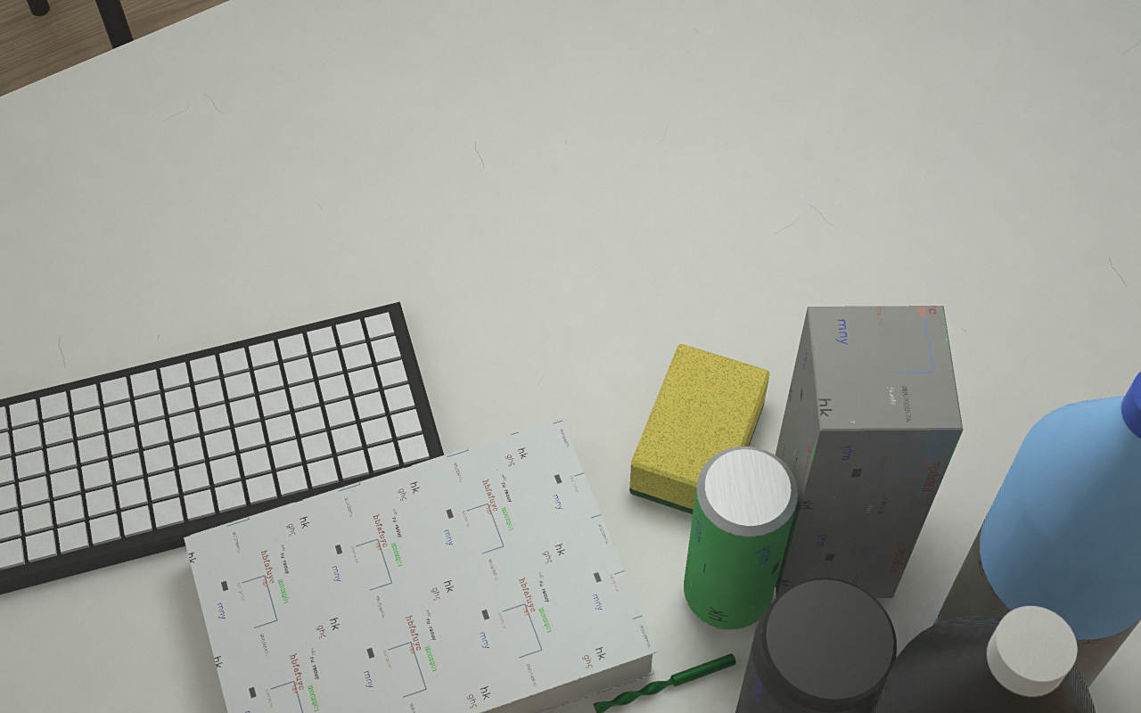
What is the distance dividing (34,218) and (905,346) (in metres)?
0.62

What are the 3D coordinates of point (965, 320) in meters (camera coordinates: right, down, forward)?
(0.261, -0.024, 1.038)

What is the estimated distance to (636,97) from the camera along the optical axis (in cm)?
114.3

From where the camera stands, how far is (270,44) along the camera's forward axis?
117.2cm

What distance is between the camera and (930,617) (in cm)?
92.7

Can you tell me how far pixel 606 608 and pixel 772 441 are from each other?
16.9 cm

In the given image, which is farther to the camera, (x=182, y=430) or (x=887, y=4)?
(x=887, y=4)

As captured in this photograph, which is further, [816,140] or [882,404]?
[816,140]

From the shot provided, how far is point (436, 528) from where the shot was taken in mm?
921

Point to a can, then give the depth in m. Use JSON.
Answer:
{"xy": [738, 536], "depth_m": 0.814}

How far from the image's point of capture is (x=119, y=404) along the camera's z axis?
991 millimetres

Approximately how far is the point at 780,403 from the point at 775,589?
0.13m

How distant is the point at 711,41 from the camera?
1.17m

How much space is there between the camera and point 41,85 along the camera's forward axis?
1.15 m

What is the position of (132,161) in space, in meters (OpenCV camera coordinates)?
(-0.310, -0.138, 1.113)

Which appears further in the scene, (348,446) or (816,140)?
(816,140)

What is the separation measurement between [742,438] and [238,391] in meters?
0.32

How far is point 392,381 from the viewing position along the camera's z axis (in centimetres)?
99.6
